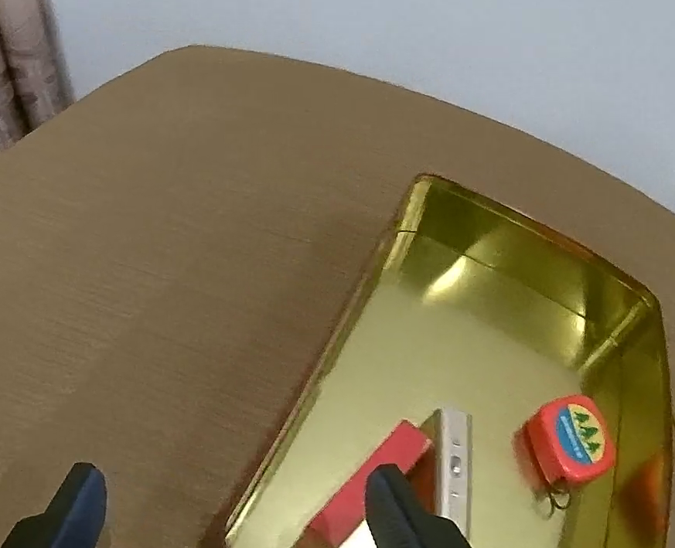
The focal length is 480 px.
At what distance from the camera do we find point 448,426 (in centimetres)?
18.2

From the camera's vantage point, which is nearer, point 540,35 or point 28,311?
point 28,311

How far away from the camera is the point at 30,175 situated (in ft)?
1.043

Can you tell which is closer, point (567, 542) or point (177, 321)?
point (567, 542)

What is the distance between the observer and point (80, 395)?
197mm

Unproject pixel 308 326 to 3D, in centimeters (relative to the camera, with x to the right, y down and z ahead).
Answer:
(-1.5, 2.7, 24.9)

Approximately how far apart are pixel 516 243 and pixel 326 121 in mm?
216

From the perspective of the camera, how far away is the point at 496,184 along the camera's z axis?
39.3 centimetres

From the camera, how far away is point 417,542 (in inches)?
3.05

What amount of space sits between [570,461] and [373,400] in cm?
10.3

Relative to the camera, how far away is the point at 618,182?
474 millimetres

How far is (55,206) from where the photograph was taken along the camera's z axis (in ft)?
0.961

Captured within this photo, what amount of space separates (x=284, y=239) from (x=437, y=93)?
335mm

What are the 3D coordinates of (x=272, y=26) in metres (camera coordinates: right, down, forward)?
(-0.064, -0.307, 0.529)

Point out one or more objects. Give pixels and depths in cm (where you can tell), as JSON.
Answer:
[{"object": "gold tin", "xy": [647, 379], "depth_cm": 22.4}, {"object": "red tape measure", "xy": [567, 441], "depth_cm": 20.3}, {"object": "pale slim case", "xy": [455, 468], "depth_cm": 17.1}, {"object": "red bar", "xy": [355, 488]}]

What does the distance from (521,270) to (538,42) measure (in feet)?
1.029

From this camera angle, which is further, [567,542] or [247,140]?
[247,140]

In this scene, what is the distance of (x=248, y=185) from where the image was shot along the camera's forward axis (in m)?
0.331
